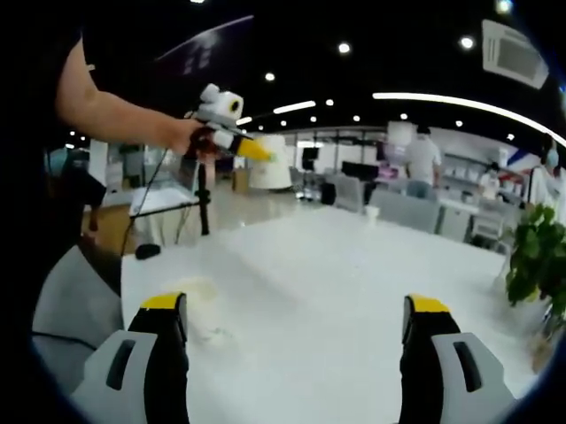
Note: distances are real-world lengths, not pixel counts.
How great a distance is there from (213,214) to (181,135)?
12.291 feet

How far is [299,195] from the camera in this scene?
5907mm

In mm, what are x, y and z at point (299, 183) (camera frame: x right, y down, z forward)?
(566, -959, 6278)

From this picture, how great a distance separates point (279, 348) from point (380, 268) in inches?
15.49

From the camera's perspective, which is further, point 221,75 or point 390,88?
point 390,88

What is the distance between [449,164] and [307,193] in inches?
164.40

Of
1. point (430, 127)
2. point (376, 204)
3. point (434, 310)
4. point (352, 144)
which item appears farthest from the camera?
point (352, 144)

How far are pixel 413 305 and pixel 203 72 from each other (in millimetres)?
799

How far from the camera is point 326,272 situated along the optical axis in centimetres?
48.8

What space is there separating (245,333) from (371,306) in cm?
26.9

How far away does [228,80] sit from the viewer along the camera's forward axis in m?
0.489

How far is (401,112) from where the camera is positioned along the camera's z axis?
144.84 inches

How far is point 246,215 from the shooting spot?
3.825 meters

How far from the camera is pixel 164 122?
276 mm

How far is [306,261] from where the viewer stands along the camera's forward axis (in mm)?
544

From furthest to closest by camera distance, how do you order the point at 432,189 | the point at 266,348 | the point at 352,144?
the point at 352,144 > the point at 432,189 > the point at 266,348

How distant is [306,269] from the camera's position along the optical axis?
50.4 centimetres

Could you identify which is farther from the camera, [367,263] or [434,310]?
[367,263]

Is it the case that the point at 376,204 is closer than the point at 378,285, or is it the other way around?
the point at 378,285

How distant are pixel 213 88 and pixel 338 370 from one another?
1.707ft

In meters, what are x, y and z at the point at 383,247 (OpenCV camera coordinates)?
(0.383, 0.136, 0.640)

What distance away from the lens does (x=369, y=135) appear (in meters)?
5.081

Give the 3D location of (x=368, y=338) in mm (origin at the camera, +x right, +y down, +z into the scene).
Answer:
(151, 230, 257)
